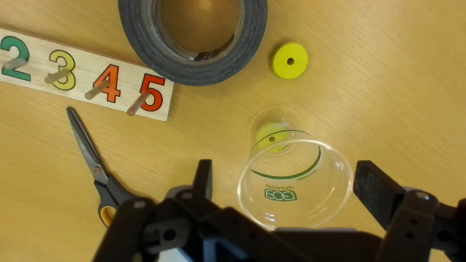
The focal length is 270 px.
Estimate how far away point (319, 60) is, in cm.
28.1
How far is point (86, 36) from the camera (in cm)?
26.8
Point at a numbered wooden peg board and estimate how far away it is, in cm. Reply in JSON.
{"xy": [51, 57], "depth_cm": 26.8}
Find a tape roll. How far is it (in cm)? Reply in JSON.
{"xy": [193, 68], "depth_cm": 23.5}
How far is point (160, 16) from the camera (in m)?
0.254
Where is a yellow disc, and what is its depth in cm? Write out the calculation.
Position in the image: (290, 55)
Edges: (281, 77), (298, 44)
Size in the image = √((298 − 281)² + (77 − 44)²) = 37 px
Actual size ≈ 3.6 cm
Distance = focal length × actual size ÷ size in the image = 270 × 3.6 ÷ 37 = 26.3 cm
